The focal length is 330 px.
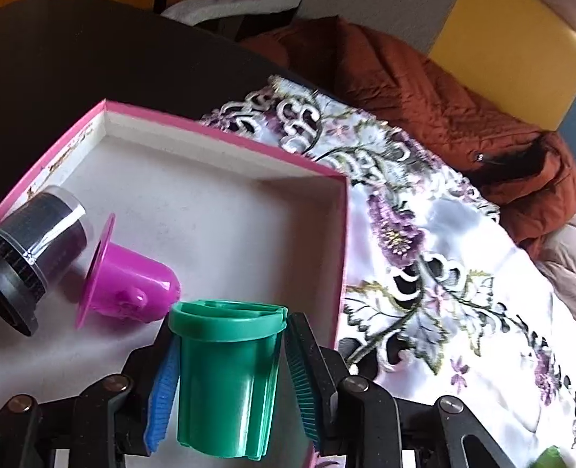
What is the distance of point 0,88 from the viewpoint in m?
0.22

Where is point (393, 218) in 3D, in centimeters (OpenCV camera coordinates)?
(8.7, -1.3, 26.0)

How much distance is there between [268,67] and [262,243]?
259 millimetres

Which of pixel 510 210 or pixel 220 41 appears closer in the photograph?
pixel 220 41

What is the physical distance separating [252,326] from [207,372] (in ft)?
0.07

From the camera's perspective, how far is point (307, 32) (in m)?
0.65

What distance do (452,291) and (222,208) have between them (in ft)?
0.62

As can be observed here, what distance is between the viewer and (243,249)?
7.64 inches

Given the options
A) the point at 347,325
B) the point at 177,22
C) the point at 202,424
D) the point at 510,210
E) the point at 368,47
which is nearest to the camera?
the point at 202,424

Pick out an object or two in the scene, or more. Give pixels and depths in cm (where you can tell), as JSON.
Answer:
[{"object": "dark round table", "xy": [23, 60], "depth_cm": 25.6}, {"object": "rust jacket", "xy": [423, 97], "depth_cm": 53.9}, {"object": "magenta cup", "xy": [130, 284], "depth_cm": 12.4}, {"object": "black-capped clear canister", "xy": [29, 262]}, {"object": "pink-rimmed white tray", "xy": [220, 200], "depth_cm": 21.1}, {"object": "floral cloth", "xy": [449, 278], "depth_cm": 24.4}]

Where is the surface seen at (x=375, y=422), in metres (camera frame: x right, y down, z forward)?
(0.022, 0.044, 0.066)

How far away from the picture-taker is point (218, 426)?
9.2cm

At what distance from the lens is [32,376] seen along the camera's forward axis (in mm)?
111

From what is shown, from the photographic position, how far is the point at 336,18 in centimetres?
63.5

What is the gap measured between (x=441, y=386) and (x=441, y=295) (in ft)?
0.24

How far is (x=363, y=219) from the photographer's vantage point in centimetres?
24.3

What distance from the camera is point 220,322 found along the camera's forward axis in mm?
89

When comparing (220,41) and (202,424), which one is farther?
(220,41)
